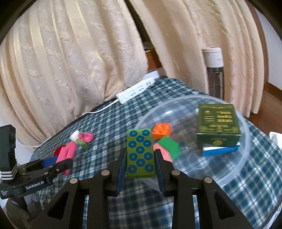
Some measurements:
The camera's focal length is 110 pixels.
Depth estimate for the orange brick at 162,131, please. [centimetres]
Somewhere near 21.2 centimetres.
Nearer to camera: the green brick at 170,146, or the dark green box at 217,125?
The dark green box is nearer.
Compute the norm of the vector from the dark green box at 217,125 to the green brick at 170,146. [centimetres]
8.0 centimetres or so.
